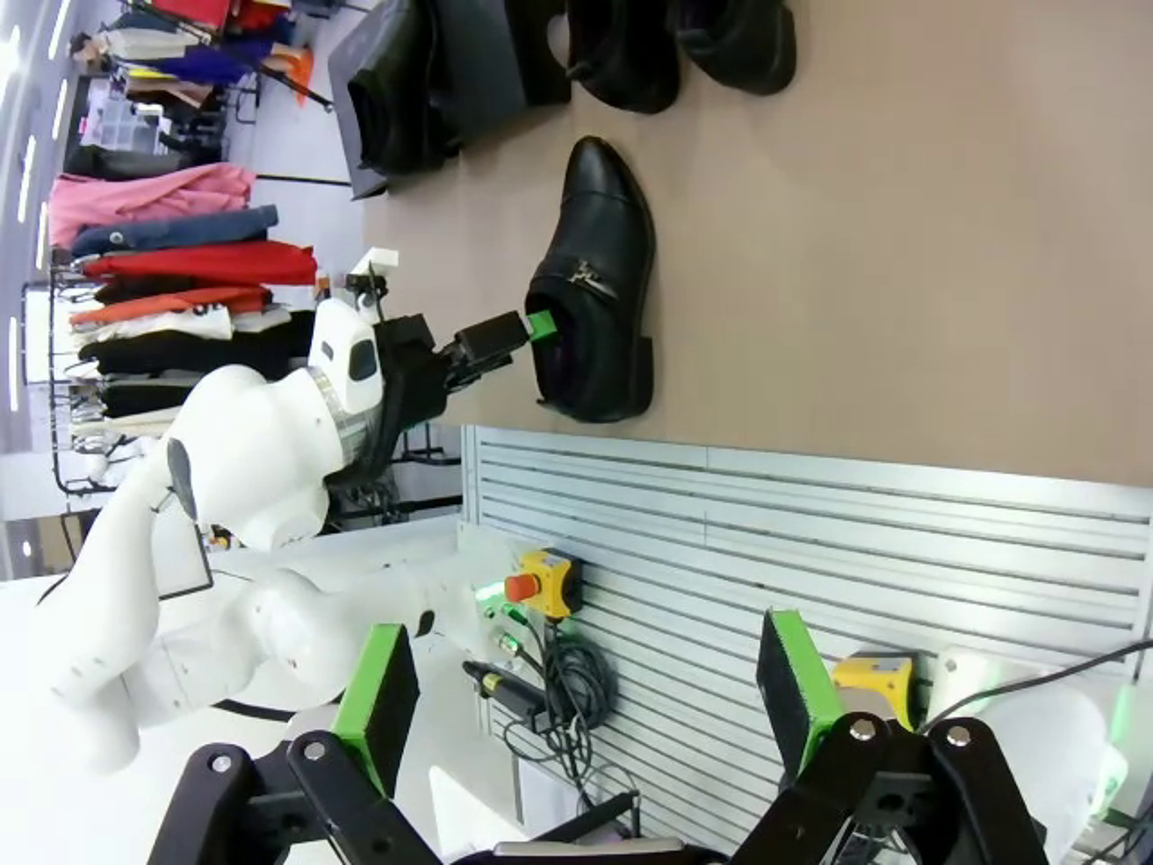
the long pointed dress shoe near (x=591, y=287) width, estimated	0.10 m
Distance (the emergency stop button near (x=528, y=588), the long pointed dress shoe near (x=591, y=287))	0.48 m
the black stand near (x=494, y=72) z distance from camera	0.61 m
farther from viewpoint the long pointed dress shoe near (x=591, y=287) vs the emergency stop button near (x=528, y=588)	The emergency stop button
